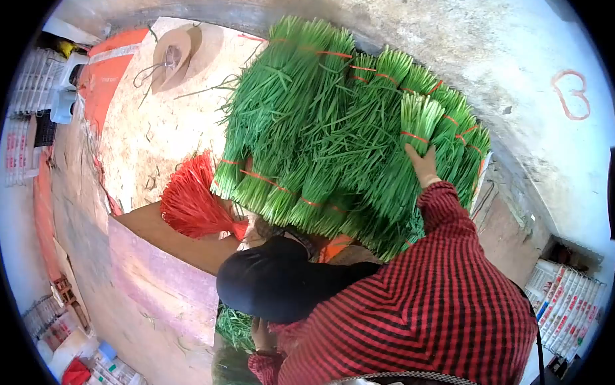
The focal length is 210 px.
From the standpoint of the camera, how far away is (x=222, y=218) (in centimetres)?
69.0

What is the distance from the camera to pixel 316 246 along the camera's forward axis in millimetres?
716

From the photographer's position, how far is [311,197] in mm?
641

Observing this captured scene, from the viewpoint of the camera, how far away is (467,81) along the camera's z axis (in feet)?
1.425

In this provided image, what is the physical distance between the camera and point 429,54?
43.7 centimetres

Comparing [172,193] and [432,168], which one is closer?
[432,168]

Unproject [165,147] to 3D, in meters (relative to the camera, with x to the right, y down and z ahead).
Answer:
(-0.596, -0.190, 0.691)

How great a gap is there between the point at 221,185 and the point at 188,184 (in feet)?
0.468

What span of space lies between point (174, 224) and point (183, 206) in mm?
98

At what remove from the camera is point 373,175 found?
0.574 meters

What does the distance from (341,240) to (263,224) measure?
324 mm

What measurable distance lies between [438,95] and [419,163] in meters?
0.268

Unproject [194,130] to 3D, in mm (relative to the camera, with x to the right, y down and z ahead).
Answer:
(-437, -241, 679)

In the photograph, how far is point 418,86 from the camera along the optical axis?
526 mm

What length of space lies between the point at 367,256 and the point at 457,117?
0.550 metres

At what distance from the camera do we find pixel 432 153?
483 millimetres

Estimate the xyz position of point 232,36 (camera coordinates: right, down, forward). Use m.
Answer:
(-0.306, -0.631, 0.610)

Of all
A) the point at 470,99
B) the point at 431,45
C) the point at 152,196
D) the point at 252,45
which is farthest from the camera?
the point at 152,196

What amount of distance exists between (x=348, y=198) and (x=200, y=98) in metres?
0.671

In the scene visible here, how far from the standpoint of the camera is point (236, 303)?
325 millimetres

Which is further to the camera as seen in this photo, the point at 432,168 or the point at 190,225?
the point at 190,225

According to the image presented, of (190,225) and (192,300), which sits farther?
(190,225)

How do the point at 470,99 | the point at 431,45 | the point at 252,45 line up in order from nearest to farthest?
the point at 431,45 → the point at 470,99 → the point at 252,45
